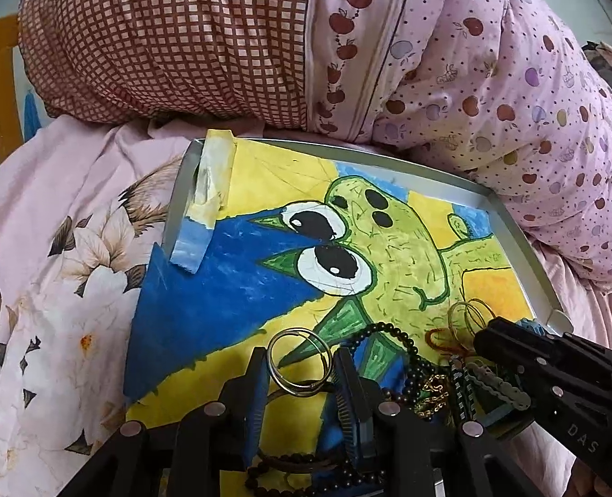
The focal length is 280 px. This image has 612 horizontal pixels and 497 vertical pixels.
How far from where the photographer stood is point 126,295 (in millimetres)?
135

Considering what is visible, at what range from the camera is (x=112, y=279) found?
14.3cm

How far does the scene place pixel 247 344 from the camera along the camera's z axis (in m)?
0.142

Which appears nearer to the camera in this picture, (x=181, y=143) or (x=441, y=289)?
(x=441, y=289)

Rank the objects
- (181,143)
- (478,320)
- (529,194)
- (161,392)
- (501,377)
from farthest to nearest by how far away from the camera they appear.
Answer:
(529,194) > (181,143) > (478,320) > (501,377) > (161,392)

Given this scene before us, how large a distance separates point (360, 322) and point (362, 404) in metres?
0.096

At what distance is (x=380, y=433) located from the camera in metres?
0.065

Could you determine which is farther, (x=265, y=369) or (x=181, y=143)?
(x=181, y=143)

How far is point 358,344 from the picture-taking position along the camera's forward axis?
0.521 feet

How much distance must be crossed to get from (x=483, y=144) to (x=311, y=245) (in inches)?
8.25

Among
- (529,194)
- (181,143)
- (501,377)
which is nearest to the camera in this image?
(501,377)

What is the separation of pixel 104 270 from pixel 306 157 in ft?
0.591

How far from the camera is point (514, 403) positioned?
0.124 m

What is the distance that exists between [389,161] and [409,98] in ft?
0.231

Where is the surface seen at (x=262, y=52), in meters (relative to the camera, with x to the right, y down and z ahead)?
(-0.033, -0.159, 0.183)

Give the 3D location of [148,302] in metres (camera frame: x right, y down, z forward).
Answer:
(-0.066, 0.021, 0.103)

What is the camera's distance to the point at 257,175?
0.710 ft

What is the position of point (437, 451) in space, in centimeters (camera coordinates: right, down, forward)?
(3.7, 5.3, 5.5)

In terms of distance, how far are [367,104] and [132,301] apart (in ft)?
0.816

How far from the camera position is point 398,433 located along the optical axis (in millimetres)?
59

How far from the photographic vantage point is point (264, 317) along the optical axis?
156 mm

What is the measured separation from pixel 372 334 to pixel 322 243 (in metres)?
0.075

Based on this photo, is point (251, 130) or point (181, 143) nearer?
point (181, 143)
